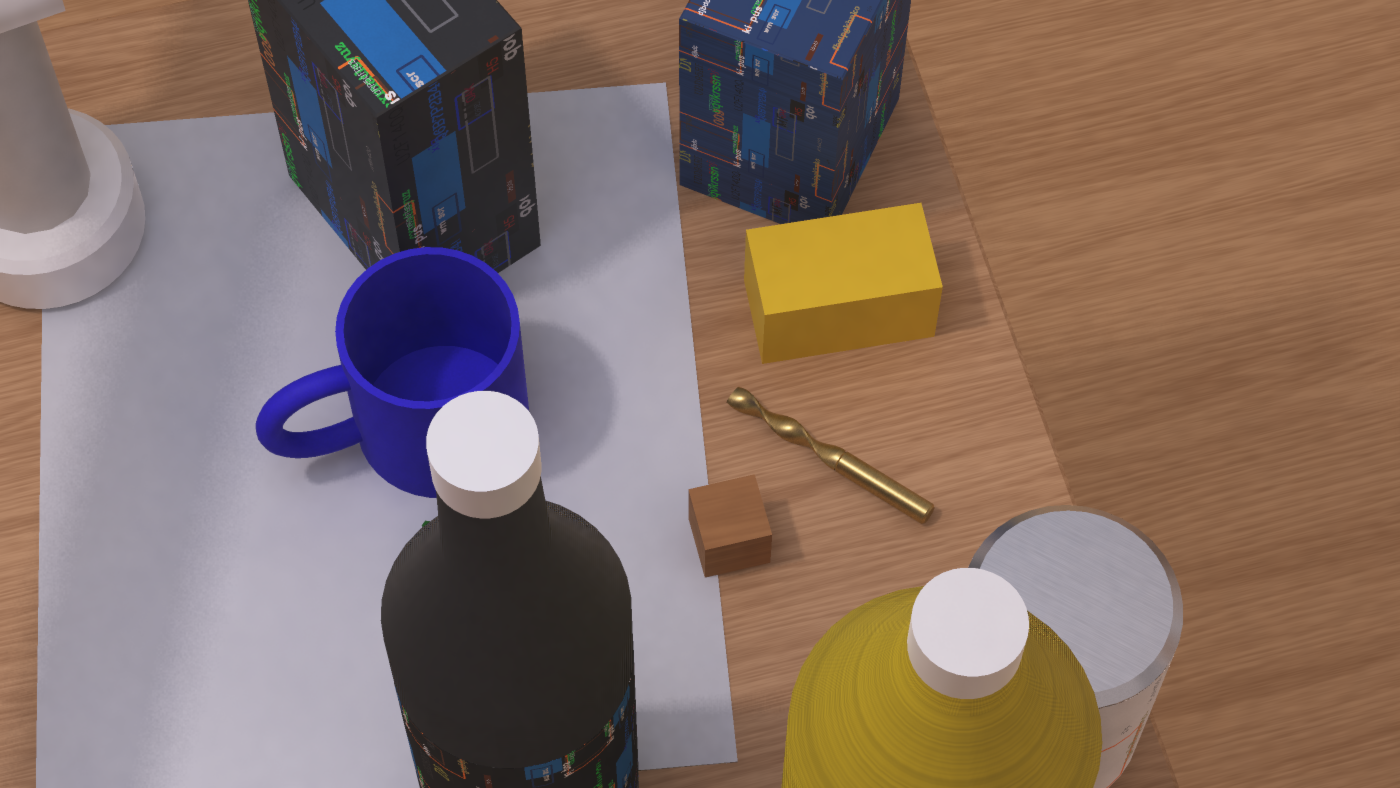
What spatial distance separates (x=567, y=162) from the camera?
1149 mm

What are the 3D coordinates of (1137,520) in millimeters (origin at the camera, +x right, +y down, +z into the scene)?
(302, 87, 1955)

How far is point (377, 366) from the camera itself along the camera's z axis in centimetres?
109.3

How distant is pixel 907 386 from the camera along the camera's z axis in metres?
1.104

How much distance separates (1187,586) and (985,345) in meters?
0.862

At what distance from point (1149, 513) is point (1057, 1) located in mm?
430

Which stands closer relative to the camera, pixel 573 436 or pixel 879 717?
pixel 879 717

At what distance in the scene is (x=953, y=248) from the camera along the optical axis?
113.3 cm

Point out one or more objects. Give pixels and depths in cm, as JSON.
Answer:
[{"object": "mug", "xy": [407, 352], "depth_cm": 110.3}, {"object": "bottle", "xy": [509, 620], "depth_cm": 81.4}]

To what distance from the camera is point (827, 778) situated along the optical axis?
77.5 cm

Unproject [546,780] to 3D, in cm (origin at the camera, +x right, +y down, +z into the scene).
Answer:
(-4.8, 12.1, 88.7)

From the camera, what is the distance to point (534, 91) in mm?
1166

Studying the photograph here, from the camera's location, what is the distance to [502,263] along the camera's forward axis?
1121mm

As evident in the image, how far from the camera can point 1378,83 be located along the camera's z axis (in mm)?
2121

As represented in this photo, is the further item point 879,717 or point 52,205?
point 52,205

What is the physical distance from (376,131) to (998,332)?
10.69 inches

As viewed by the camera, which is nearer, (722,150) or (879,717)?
(879,717)

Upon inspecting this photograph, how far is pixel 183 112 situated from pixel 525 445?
45.6 centimetres
